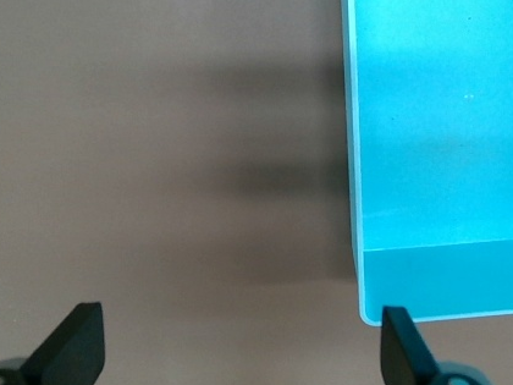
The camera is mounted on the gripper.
**Tell me how much farther the gripper must advance to line up with the blue box at (503,4).**
25.7 cm

**how far to strafe and how far to raise or lower to aim at the blue box at (503,4)**
20.7 cm right, 15.3 cm up

